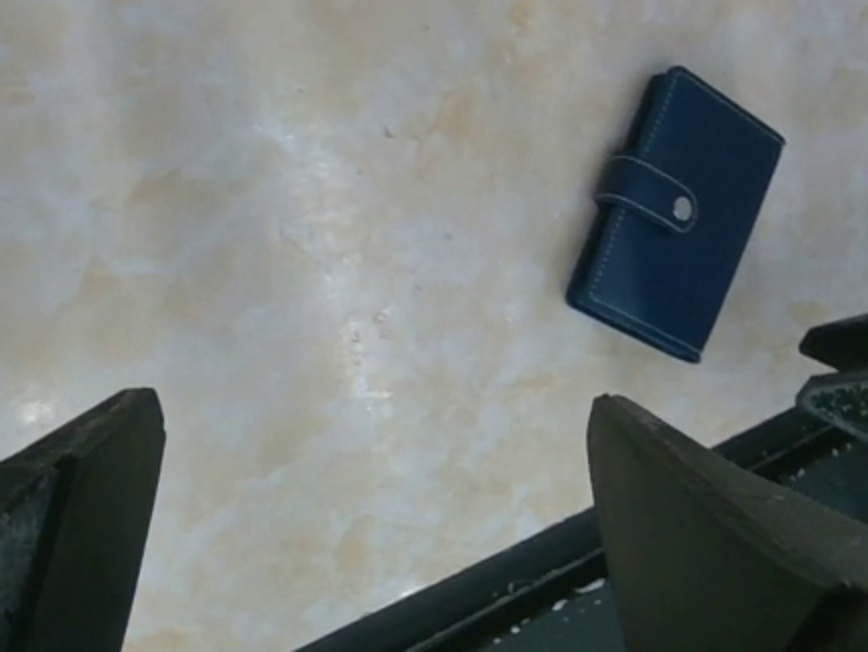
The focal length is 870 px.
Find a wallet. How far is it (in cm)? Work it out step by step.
Location: (681, 191)
Edges: (625, 332), (720, 94)
Apparent size = sqrt((720 - 625)**2 + (332 - 94)**2) = 256 px
Physical size ~ 10.6 cm
Depth = focal length * physical size / apparent size = 870 * 10.6 / 256 = 36.0 cm
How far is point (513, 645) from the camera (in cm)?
36.8
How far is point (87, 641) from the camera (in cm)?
11.2
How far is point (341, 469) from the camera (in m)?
0.322
